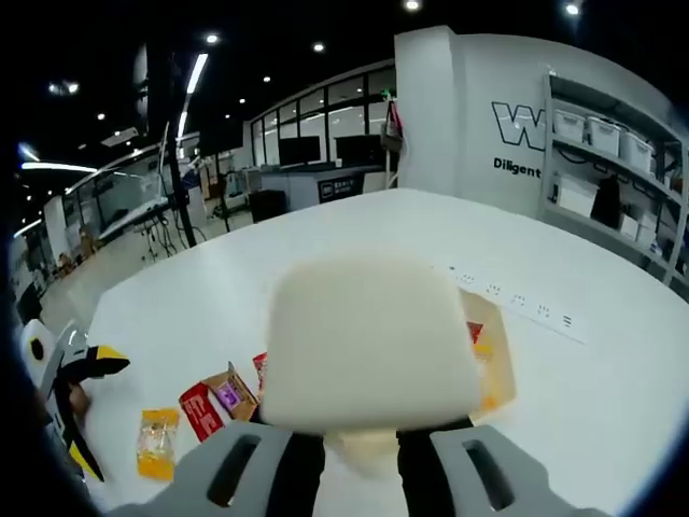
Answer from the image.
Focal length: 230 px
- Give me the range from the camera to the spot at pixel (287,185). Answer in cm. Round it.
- 222 cm
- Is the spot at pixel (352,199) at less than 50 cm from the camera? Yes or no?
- no
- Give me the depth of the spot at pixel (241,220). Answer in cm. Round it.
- 316 cm
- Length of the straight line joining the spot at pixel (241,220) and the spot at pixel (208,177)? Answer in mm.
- 1956 mm
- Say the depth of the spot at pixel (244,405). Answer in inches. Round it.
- 5 in
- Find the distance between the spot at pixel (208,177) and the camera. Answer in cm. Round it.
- 381 cm
